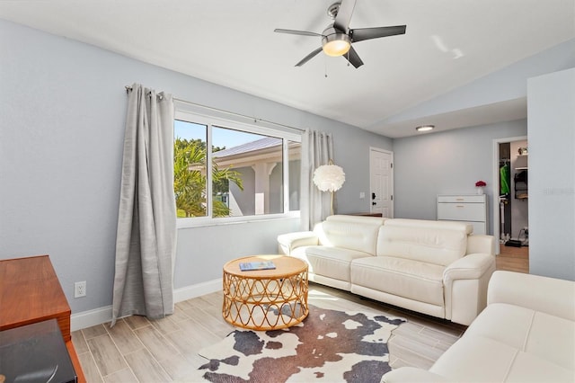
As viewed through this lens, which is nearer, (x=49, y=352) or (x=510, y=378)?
(x=49, y=352)

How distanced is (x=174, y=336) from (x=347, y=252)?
1.91 metres

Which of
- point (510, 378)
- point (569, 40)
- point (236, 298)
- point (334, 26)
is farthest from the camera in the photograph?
point (569, 40)

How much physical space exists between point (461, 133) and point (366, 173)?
76.9 inches

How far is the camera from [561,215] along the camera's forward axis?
264 centimetres

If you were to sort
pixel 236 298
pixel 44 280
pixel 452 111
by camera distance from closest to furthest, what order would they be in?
1. pixel 44 280
2. pixel 236 298
3. pixel 452 111

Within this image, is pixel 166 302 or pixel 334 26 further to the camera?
pixel 166 302

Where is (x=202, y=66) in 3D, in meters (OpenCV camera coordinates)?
(-0.89, -1.31, 3.02)

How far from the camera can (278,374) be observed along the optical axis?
5.83ft

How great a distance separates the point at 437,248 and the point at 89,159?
10.9 feet

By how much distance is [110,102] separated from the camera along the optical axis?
8.56ft

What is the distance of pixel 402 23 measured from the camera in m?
2.73

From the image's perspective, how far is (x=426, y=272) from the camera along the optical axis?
246 centimetres

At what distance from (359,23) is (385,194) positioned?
13.7 ft

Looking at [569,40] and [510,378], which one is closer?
[510,378]

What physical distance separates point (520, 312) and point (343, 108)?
3562mm

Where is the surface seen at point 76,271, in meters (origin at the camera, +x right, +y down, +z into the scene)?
(-1.79, 0.67, 2.43)

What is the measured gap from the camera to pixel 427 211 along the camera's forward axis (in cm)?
596

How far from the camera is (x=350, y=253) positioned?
3176 mm

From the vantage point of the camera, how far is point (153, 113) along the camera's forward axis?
108 inches

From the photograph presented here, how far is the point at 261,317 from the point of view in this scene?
2566 millimetres

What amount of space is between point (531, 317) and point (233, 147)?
10.6ft

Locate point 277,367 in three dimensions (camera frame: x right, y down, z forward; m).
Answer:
(-0.07, 1.13, 1.85)
